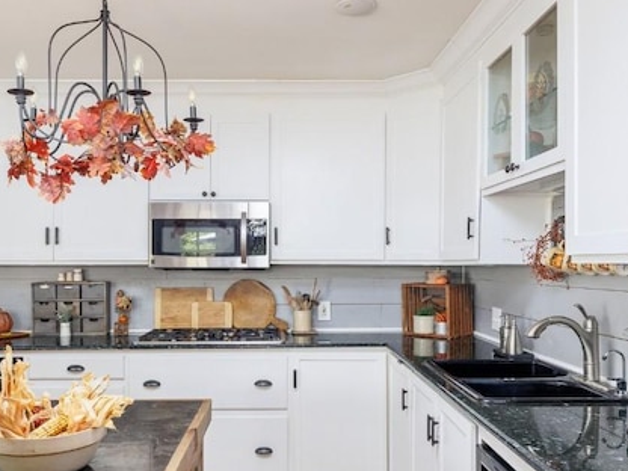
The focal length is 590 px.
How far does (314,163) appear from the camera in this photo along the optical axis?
3.54m

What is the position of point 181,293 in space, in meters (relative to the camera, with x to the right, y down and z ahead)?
(-0.85, 0.37, 3.69)

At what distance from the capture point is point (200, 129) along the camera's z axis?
340cm

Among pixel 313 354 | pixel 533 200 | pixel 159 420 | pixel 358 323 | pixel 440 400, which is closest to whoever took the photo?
pixel 159 420

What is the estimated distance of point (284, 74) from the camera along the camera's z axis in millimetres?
3411

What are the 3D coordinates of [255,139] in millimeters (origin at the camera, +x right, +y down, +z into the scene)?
(-351, -569, 3513)

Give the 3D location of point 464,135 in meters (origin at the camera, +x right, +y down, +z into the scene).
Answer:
(0.73, -0.49, 3.01)

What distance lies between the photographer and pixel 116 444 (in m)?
1.60

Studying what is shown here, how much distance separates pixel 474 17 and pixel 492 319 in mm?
1593

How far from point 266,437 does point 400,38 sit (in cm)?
219

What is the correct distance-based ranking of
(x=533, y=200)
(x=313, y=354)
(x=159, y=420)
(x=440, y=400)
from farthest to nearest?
(x=313, y=354), (x=533, y=200), (x=440, y=400), (x=159, y=420)

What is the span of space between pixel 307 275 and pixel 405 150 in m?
1.00

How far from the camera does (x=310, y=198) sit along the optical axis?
353 cm

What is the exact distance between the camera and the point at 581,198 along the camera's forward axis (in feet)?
5.73

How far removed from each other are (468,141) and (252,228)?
127 cm

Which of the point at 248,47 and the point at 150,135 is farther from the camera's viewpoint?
the point at 248,47

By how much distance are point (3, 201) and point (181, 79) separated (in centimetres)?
129

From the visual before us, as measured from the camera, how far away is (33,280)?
3668mm

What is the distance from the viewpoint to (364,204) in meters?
3.54

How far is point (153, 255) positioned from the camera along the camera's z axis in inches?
134

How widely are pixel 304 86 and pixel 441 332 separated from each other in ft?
5.43

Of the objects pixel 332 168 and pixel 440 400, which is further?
pixel 332 168
